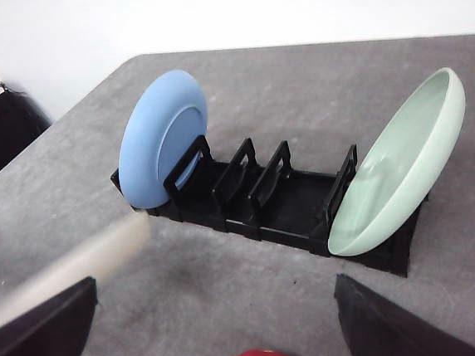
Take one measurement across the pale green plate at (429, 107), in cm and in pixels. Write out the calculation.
Actual span ≈ 17.0 cm
Opposite edges: (343, 255), (460, 80)
Span in pixels = √((460 - 343)² + (255 - 80)²) = 211 px
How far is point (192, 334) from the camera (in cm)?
42.4
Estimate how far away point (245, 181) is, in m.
0.54
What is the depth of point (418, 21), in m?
0.65
